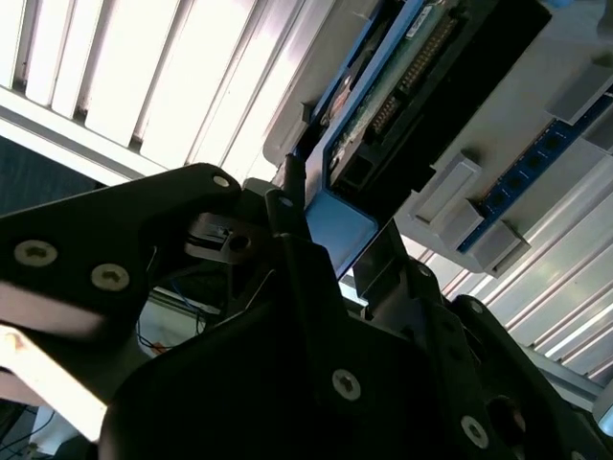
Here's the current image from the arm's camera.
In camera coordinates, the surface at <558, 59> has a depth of 227mm.
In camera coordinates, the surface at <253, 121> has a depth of 258mm.
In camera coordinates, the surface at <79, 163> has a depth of 274mm.
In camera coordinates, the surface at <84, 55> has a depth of 237mm.
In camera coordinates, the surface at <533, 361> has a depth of 375mm.
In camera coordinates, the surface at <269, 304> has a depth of 83mm.
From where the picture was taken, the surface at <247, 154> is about 270mm away.
